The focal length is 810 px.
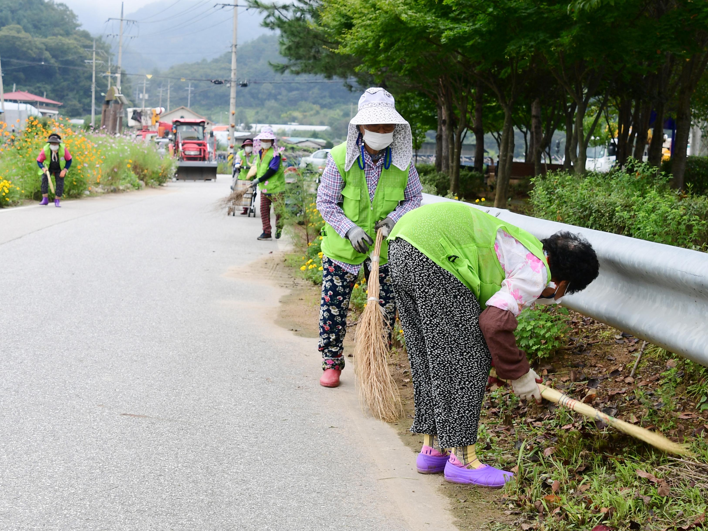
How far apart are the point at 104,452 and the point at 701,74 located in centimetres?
1384

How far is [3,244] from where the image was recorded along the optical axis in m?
10.6

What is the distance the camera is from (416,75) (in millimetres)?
22111

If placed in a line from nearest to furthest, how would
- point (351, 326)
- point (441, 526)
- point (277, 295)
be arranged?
point (441, 526) → point (351, 326) → point (277, 295)

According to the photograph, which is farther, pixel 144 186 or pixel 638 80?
pixel 144 186

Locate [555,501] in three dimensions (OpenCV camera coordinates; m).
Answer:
(0.85, 0.99, 3.38)

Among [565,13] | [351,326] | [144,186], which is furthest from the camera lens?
[144,186]

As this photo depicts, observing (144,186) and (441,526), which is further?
(144,186)

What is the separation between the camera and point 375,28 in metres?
15.3

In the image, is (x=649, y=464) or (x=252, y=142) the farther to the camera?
(x=252, y=142)

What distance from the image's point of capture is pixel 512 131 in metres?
26.0

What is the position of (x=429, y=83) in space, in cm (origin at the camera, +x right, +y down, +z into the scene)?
(223, -534, 2379)

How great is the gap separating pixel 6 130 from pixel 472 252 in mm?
18968

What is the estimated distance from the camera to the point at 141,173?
1126 inches

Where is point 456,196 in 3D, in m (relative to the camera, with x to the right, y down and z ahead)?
(1.69, -1.14, 13.30)

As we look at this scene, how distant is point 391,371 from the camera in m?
5.60

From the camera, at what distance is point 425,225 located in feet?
11.4

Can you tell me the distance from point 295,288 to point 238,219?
334 inches

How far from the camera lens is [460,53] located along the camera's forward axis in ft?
55.0

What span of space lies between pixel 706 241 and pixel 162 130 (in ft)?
190

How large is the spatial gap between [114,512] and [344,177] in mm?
2396

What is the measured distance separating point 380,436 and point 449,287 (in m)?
1.30

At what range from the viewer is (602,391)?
455 cm
